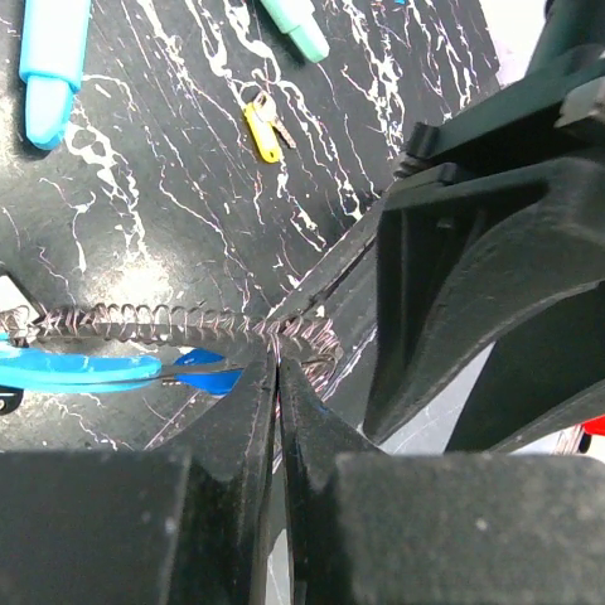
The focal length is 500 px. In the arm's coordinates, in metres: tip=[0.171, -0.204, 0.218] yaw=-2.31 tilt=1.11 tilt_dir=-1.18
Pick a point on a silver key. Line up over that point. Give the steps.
Silver key: at (265, 106)
Going straight down, the gripper lands at: (63, 352)
Offset right in the picture ≈ 0.144 m
Offset up in the picture ≈ 0.196 m
Picture right, in the arm's axes = (cos(yaw), sin(yaw)) = (cos(-2.31), sin(-2.31)) = (-0.674, -0.739)
Picture up, in the arm's axes = (-sin(yaw), cos(yaw)) = (0.739, -0.674)
Move = offset right × picture right + offset up × picture up = 0.144 × (-0.674, -0.739) + 0.196 × (0.739, -0.674) = (0.048, -0.239) m
Goal = tip + move = (0.171, -0.204) + (0.048, -0.239) = (0.219, -0.443) m
Length of the move = √(0.048² + (-0.239)²) = 0.244 m
Already lined up (within 0.02 m)? 0.244 ≥ 0.02, so no
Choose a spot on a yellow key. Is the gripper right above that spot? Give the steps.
Yellow key: at (262, 131)
Going straight down, the gripper lands at: (63, 352)
Offset right in the picture ≈ 0.142 m
Offset up in the picture ≈ 0.174 m
Picture right, in the arm's axes = (cos(yaw), sin(yaw)) = (cos(-2.31), sin(-2.31)) = (-0.674, -0.739)
Picture up, in the arm's axes = (-sin(yaw), cos(yaw)) = (0.739, -0.674)
Move = offset right × picture right + offset up × picture up = 0.142 × (-0.674, -0.739) + 0.174 × (0.739, -0.674) = (0.033, -0.222) m
Goal = tip + move = (0.171, -0.204) + (0.033, -0.222) = (0.204, -0.426) m
Length of the move = √(0.033² + (-0.222)²) = 0.224 m
Lined up (within 0.02 m)? 0.224 ≥ 0.02, so no
